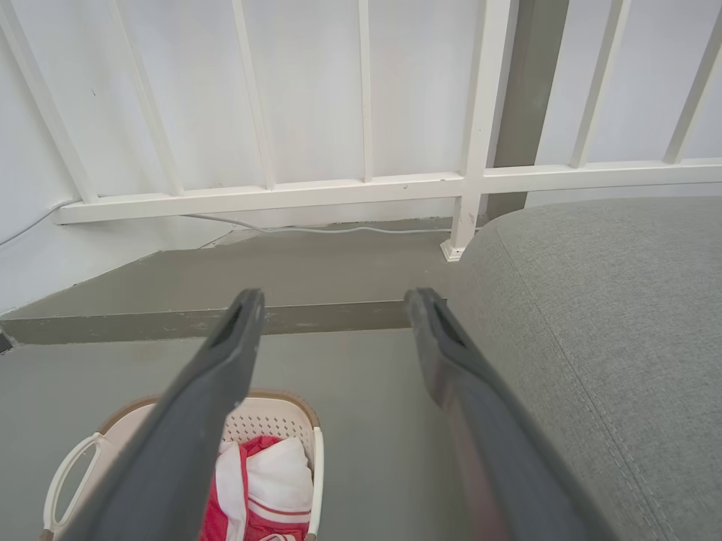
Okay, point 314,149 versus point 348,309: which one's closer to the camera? point 348,309
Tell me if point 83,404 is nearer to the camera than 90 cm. Yes
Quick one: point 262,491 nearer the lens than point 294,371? Yes
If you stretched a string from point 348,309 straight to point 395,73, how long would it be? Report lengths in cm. 53.8
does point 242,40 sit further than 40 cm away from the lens Yes
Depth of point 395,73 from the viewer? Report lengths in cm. 82.5
